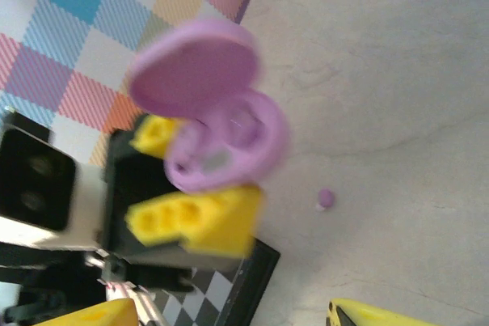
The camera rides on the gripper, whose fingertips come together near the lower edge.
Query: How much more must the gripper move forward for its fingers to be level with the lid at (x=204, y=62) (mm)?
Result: 62 millimetres.
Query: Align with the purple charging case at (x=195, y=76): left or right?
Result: Left.
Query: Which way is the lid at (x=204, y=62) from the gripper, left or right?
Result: Left.
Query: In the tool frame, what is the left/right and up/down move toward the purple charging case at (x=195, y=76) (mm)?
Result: 14 millimetres left and 59 millimetres up.
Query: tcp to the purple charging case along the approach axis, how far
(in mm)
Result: 68 millimetres.
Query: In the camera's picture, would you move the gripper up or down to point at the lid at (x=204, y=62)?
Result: Up.
